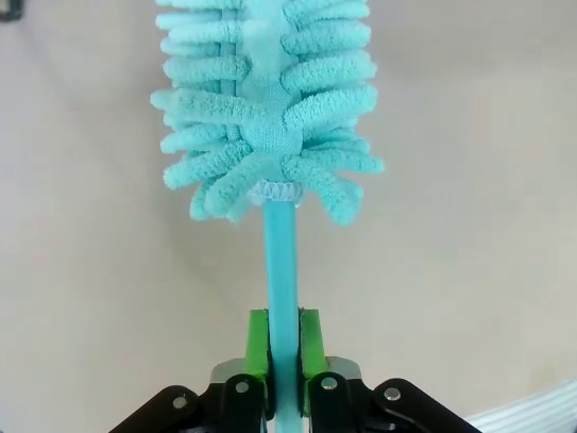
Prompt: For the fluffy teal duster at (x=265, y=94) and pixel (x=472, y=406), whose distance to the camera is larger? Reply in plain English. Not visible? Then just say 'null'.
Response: Of the two, the fluffy teal duster at (x=265, y=94) and pixel (x=472, y=406), the farther is pixel (x=472, y=406).

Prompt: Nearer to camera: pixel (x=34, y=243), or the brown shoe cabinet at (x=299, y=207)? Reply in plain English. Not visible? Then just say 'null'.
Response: null

